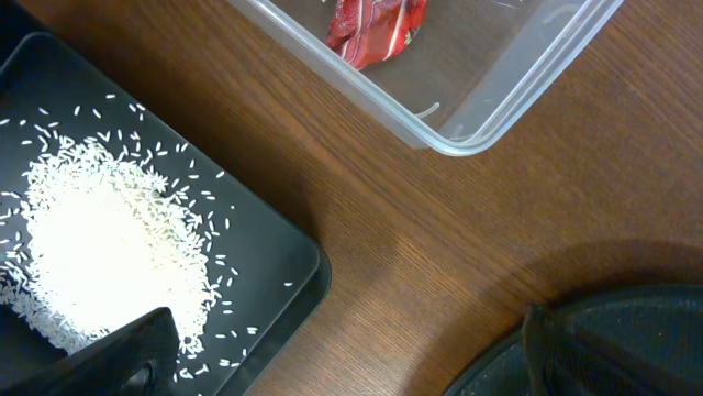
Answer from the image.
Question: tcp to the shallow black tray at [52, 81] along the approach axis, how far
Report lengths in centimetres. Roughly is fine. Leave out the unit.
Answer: 17

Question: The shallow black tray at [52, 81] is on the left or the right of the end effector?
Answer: left

